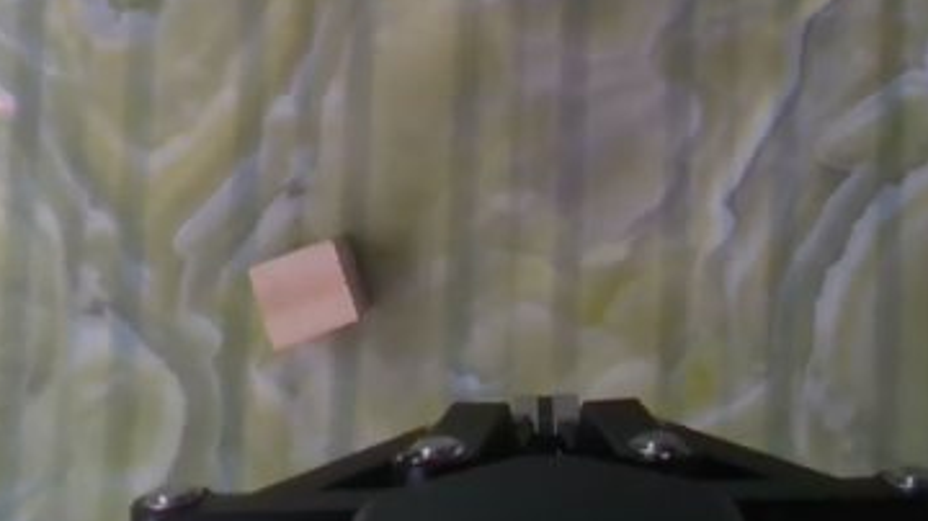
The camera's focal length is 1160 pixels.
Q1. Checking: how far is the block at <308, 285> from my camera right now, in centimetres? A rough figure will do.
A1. About 40 centimetres

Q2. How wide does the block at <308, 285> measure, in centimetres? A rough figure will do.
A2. About 3 centimetres

